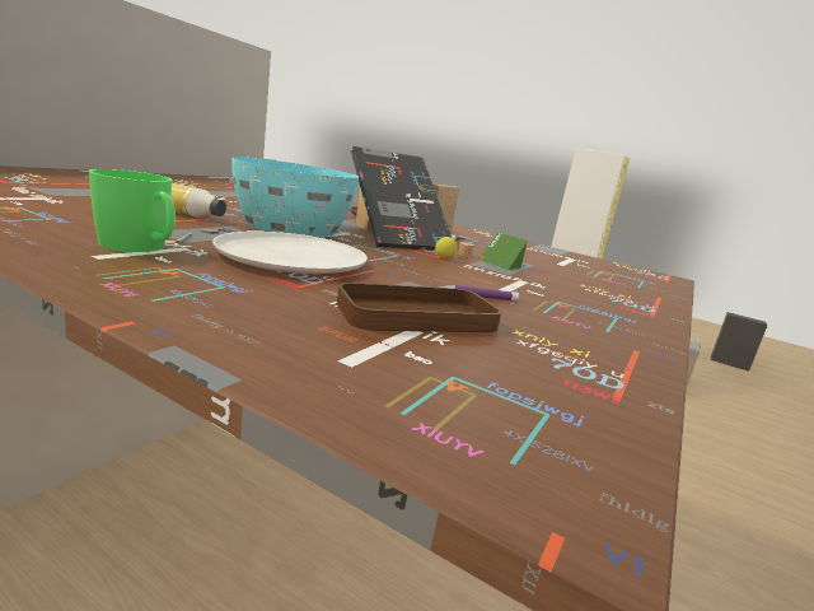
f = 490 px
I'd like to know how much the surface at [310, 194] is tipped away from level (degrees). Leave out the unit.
79

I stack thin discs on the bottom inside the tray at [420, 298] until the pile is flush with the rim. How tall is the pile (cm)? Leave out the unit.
2

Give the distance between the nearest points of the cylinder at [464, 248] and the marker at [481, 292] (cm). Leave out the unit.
26

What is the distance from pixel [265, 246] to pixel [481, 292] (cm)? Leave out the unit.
34

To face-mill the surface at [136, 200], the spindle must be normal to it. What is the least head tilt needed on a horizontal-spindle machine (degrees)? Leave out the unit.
4

